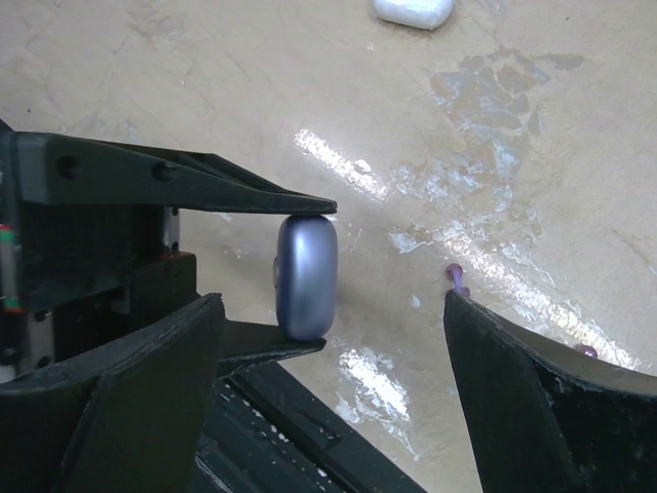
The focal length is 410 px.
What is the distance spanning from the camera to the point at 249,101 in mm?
366

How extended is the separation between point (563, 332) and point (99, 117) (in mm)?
459

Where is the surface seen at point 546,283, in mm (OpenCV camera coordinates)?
(155, 23, 296)

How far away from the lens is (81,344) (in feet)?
0.582

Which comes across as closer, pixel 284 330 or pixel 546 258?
pixel 284 330

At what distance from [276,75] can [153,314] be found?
0.253 metres

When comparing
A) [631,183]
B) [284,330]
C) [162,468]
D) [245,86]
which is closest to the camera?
[162,468]

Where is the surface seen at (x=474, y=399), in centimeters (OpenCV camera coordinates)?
(4.0, 4.2, 11.6)

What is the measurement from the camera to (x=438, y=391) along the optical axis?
30.4 centimetres

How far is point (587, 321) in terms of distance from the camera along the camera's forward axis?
0.944 ft

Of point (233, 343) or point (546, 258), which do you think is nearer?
point (233, 343)

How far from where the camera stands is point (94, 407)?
0.070 meters

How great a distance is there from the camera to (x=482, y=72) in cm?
32.4

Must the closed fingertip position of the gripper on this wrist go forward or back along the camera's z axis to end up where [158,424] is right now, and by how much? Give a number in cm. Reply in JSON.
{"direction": "back", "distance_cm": 5.5}

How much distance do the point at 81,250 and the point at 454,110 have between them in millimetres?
283

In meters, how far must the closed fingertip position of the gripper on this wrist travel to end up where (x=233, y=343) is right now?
0.078

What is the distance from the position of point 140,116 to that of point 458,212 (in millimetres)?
312

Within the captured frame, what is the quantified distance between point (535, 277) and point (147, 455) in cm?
28.4

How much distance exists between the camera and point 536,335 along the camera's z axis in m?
0.101

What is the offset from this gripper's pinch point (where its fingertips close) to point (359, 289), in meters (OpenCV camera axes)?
(0.020, 0.011, 0.176)

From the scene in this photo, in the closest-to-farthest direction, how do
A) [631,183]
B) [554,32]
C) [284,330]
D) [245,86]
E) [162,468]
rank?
[162,468], [284,330], [631,183], [554,32], [245,86]

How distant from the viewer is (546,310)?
294 mm

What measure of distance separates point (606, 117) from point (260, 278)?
0.299 metres

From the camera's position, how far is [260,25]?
37.3 cm

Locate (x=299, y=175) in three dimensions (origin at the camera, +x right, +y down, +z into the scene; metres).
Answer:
(-0.032, -0.067, 0.347)

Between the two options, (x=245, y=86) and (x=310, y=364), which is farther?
(x=245, y=86)

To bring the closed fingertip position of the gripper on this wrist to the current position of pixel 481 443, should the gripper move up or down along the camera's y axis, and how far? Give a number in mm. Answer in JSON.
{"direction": "down", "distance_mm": 35}
